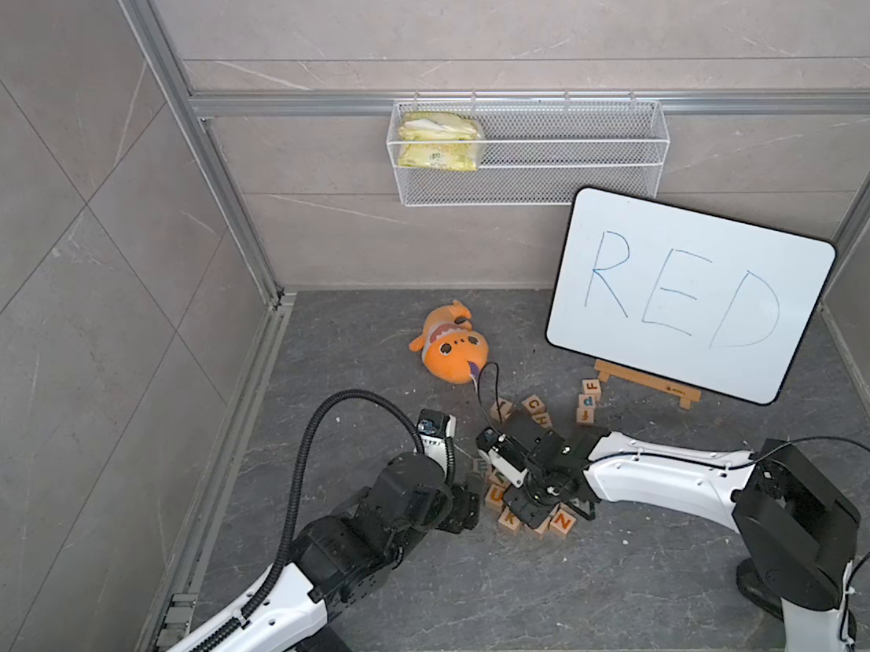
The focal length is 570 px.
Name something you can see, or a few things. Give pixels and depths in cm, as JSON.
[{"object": "white wire mesh basket", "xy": [473, 149], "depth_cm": 89.4}, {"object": "yellow packet in basket", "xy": [446, 142], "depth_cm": 89.4}, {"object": "white whiteboard with RED", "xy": [644, 286], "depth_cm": 97.3}, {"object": "wooden easel stand", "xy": [687, 395], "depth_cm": 101.4}]
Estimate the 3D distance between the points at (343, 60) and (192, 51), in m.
0.236
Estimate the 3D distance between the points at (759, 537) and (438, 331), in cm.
69.2
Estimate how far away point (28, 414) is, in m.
0.659
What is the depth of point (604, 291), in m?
0.993
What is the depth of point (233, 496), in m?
0.939
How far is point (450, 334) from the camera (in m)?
1.047
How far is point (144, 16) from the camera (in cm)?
82.2
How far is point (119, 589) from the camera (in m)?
0.790
